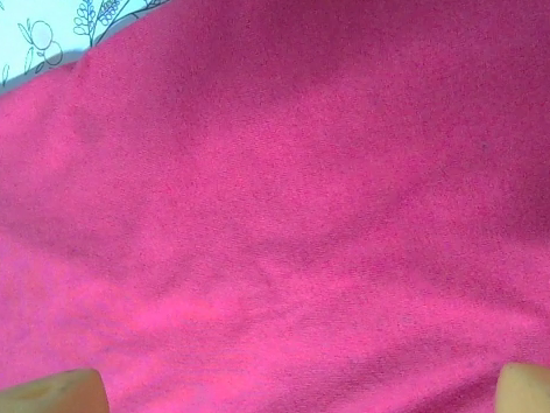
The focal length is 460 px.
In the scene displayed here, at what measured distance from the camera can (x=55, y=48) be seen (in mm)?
163

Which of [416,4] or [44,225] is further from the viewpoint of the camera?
[44,225]

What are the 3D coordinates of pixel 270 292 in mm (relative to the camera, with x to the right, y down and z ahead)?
(-1, 29, 152)

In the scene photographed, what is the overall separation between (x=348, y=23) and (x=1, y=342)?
209 millimetres

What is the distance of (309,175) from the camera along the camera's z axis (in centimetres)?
13.7

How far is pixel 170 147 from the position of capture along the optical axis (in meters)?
0.154

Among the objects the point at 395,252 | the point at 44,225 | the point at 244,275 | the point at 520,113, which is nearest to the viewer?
the point at 520,113

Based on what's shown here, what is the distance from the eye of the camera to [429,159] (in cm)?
12.2

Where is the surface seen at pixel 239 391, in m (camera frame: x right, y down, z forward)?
(-0.013, 0.068, 0.167)

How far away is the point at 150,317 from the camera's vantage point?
0.176 metres

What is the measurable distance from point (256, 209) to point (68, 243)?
8.6 centimetres

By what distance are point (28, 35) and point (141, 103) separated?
0.173ft

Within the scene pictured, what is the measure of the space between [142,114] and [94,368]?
0.366 feet

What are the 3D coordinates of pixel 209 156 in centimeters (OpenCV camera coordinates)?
(-2.1, -1.6, 14.9)

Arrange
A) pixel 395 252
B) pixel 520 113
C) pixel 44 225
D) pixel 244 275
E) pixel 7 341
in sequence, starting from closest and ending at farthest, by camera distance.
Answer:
pixel 520 113 → pixel 395 252 → pixel 244 275 → pixel 44 225 → pixel 7 341

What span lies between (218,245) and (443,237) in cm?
7.3

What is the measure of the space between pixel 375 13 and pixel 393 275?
73 millimetres

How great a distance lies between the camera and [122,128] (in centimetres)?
16.0

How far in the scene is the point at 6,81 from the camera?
0.176 metres

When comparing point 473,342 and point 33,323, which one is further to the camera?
point 33,323

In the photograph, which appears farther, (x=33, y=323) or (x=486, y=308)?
(x=33, y=323)

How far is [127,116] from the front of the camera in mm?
158

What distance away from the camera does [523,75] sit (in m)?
0.108
